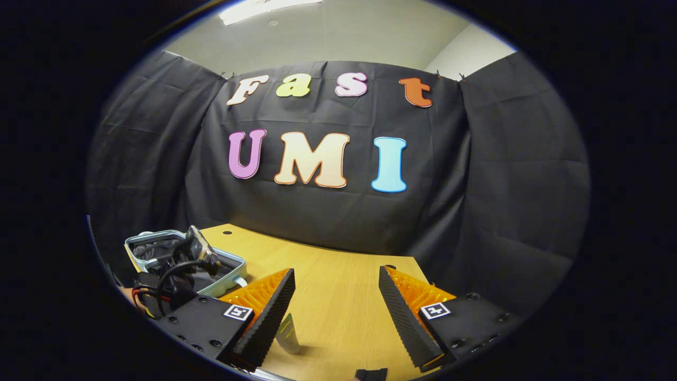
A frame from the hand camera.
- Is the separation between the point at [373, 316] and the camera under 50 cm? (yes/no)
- yes
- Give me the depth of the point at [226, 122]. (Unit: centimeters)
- ~79.0 cm
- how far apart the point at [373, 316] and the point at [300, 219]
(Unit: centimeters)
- ~60.4 cm
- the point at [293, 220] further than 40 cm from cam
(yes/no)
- yes
